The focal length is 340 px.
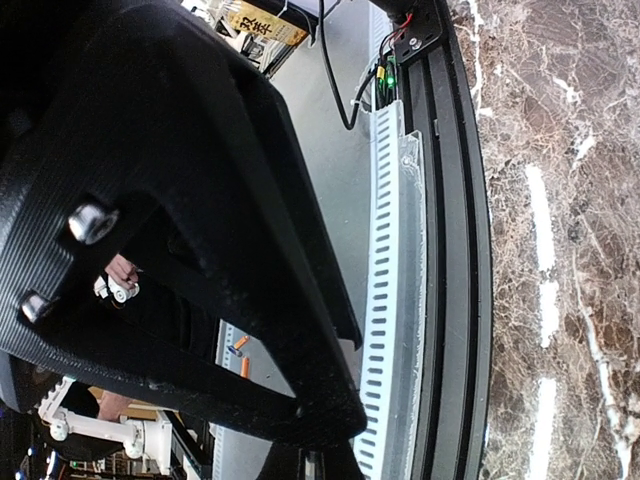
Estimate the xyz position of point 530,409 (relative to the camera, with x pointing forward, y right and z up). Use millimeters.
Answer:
(161, 133, -102)

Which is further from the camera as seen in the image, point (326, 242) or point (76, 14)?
point (326, 242)

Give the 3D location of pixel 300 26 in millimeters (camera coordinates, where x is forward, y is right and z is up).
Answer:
(596, -20, 430)

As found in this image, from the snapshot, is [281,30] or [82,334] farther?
[281,30]

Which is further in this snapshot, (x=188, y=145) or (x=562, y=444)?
(x=562, y=444)

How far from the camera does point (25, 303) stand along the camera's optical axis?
43mm

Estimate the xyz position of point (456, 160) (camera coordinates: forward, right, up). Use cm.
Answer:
(25.9, 12.0, 6.6)

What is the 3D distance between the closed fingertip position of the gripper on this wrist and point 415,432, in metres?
0.18

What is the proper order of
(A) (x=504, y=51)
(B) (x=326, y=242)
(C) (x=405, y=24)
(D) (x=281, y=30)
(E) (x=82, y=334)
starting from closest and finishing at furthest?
1. (E) (x=82, y=334)
2. (B) (x=326, y=242)
3. (A) (x=504, y=51)
4. (C) (x=405, y=24)
5. (D) (x=281, y=30)

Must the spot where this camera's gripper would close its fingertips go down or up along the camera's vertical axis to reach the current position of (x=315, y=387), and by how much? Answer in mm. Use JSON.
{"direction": "up", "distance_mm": 26}

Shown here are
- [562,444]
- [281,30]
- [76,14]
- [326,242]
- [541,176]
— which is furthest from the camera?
[281,30]

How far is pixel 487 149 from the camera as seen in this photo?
23.5 centimetres

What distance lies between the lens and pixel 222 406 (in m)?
0.06

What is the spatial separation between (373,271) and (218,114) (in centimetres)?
28.8

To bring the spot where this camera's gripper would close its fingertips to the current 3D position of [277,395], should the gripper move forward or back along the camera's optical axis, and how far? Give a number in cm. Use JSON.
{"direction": "back", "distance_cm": 2.9}

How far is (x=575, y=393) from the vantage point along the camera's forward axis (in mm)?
141

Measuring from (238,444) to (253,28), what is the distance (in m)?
0.78

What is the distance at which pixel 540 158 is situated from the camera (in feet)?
0.64

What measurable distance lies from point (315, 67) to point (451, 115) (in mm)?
354

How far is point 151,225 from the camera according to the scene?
91 mm

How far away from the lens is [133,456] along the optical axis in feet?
2.20

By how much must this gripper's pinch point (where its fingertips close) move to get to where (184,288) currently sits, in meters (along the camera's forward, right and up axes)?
(0.001, -0.037, 0.038)

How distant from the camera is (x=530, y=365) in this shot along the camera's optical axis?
17.1 cm

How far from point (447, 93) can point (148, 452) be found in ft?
3.20

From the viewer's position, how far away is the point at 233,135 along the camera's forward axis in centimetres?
3.8

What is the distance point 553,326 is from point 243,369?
433 mm

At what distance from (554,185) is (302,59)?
56.4 cm
